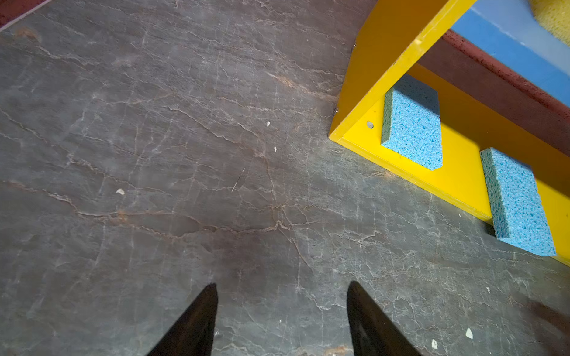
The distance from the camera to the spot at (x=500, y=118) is 34.9cm.
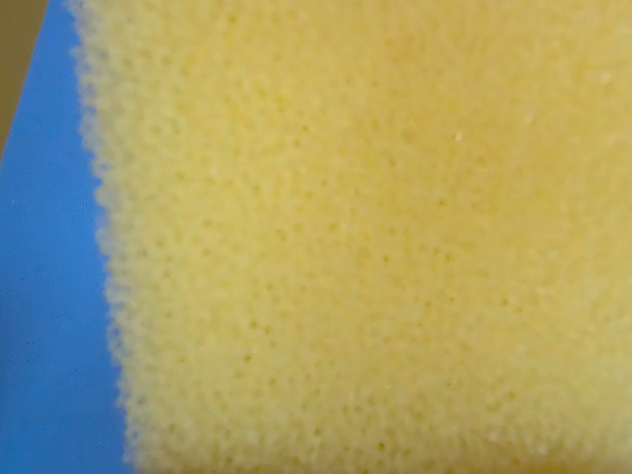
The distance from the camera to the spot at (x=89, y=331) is 13.0cm.
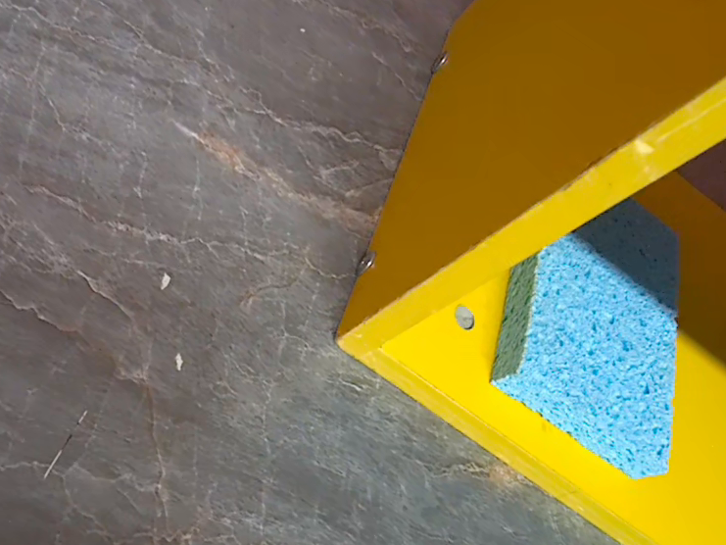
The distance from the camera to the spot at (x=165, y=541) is 19.5cm.
